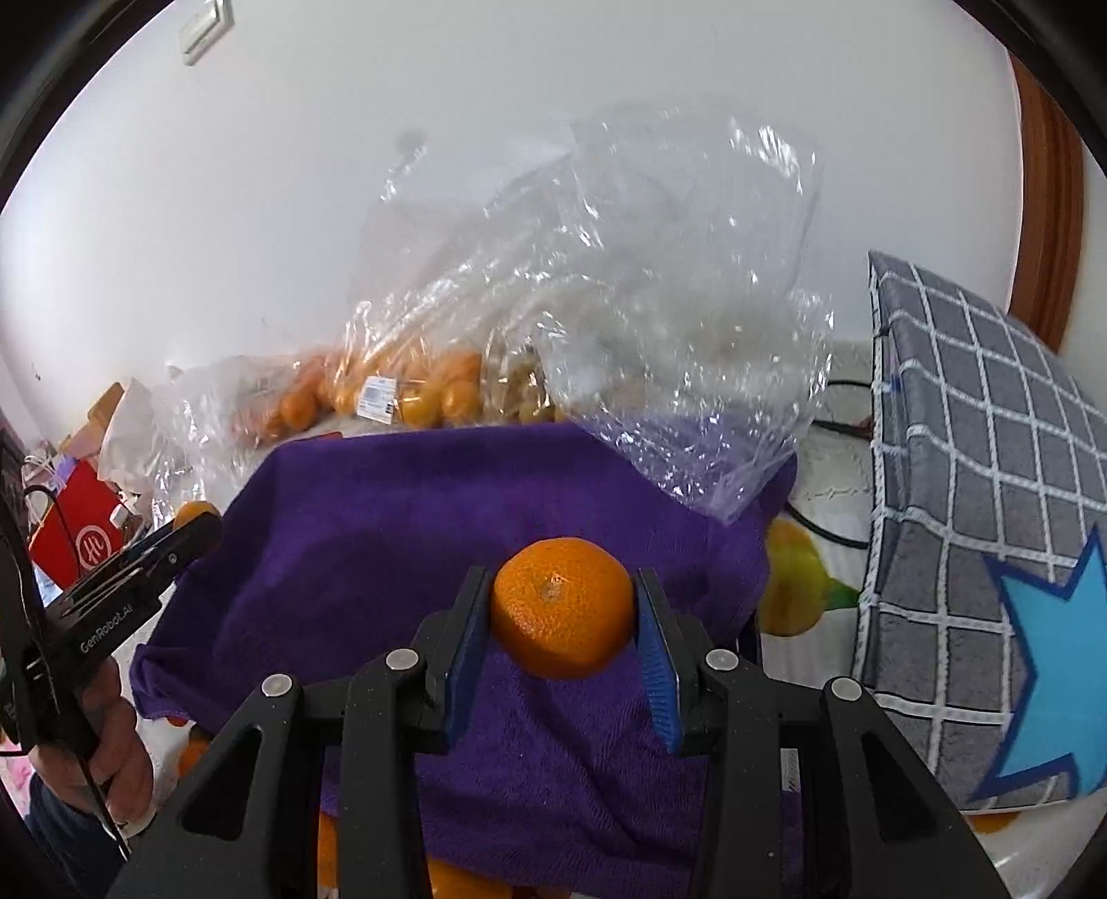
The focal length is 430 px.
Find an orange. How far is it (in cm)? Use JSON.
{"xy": [562, 600], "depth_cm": 10.0}
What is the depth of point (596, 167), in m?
0.264
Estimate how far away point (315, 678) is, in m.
0.172
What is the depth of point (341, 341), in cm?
41.2
